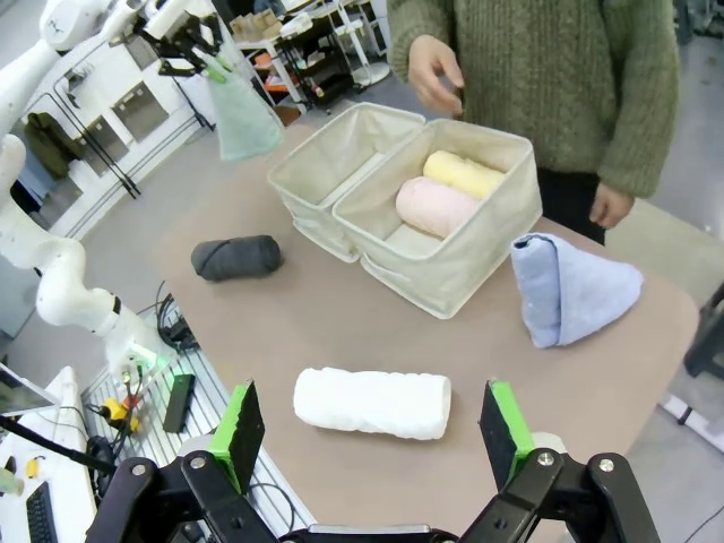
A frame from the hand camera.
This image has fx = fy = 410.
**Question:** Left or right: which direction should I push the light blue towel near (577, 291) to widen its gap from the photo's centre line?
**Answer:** Right.

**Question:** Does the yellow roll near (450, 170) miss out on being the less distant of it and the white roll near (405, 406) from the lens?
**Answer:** Yes.

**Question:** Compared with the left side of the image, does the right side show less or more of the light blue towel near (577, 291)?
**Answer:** More.

